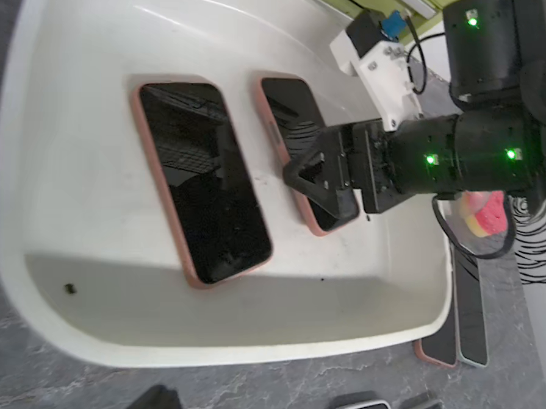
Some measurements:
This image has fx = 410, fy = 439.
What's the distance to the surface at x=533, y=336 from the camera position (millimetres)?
~626 millimetres
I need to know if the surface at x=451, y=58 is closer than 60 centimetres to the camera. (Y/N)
Y
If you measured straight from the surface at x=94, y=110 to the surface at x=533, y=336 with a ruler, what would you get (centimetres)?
~69.2 centimetres
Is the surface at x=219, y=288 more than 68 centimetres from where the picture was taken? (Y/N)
N
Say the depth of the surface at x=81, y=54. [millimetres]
~314 millimetres
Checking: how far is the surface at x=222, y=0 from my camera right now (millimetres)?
~356 millimetres
